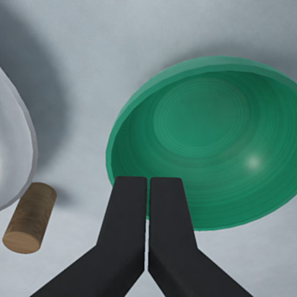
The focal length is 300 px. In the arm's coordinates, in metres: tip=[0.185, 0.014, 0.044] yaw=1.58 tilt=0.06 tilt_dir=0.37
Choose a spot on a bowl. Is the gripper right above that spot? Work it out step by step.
Bowl: at (220, 138)
Spot straight below the gripper: (147, 88)
Error right in the image ≈ 0.052 m
Error up in the image ≈ -0.055 m
Image right, in the arm's axes = (cos(yaw), sin(yaw)) = (cos(1.58), sin(1.58)) = (-0.009, 1.000)
Image up, in the arm's axes = (-sin(yaw), cos(yaw)) = (-1.000, -0.009)
Move = error right * image right + error up * image up = 0.052 * (-0.009, 1.000) + (-0.055) * (-1.000, -0.009) = (0.055, 0.052) m
Goal = tip + move = (0.185, 0.014) + (0.055, 0.052) = (0.240, 0.066) m
Distance to move = sqrt(0.055^2 + 0.052^2) = 0.076 m
Lined up (within 0.02 m)? 0.076 >= 0.02, so no
